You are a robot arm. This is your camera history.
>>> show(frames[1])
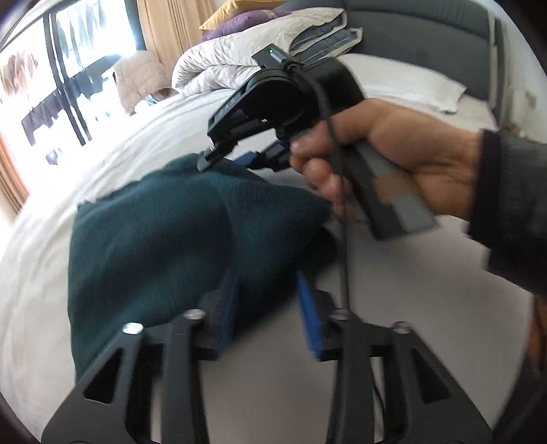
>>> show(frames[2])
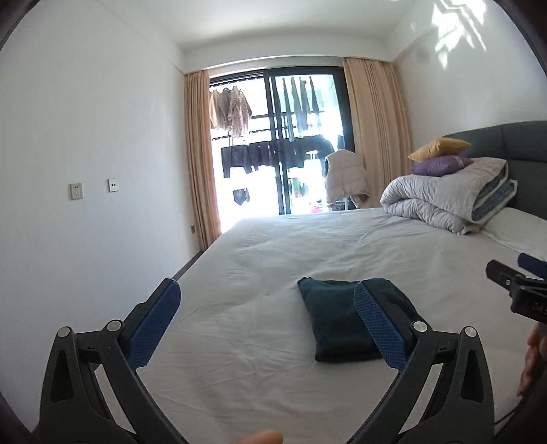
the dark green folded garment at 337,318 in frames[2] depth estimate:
392 mm
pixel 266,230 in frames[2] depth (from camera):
1305 mm
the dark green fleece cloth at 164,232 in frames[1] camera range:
129 mm
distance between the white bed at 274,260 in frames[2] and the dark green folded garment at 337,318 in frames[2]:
433 mm
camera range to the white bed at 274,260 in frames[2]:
804 mm
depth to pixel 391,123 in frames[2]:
2285 mm
